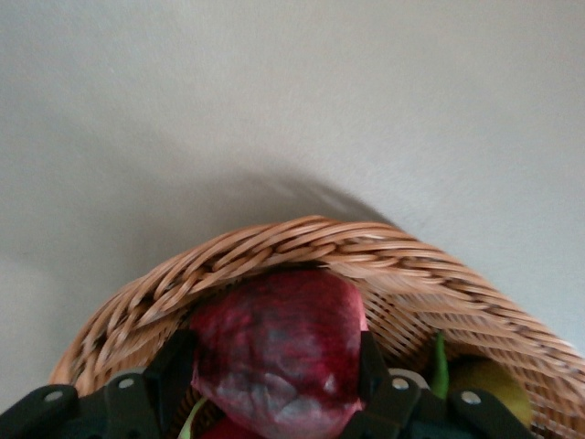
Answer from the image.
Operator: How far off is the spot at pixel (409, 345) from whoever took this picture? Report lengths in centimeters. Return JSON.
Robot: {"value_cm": 22.8}
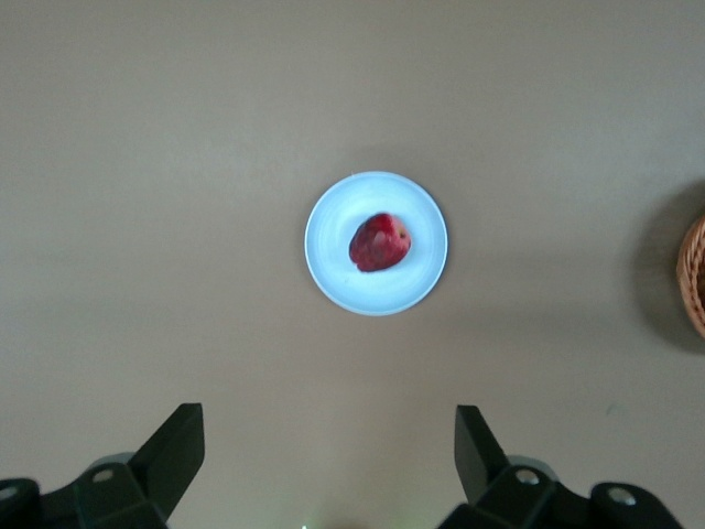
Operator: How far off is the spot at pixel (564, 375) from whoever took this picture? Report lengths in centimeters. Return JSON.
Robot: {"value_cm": 62.4}
